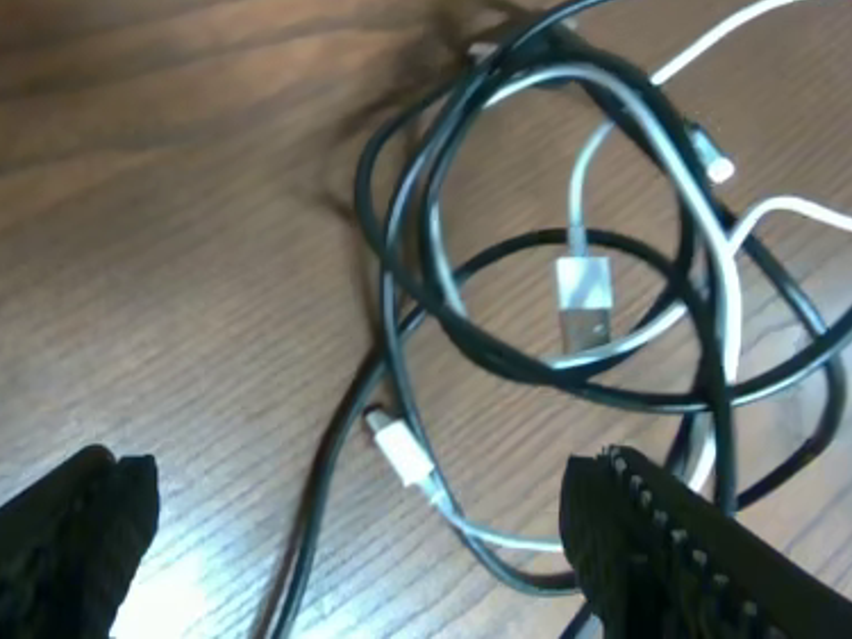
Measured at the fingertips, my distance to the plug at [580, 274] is 112 mm.
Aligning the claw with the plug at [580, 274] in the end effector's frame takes 56 mm right and 21 mm down.
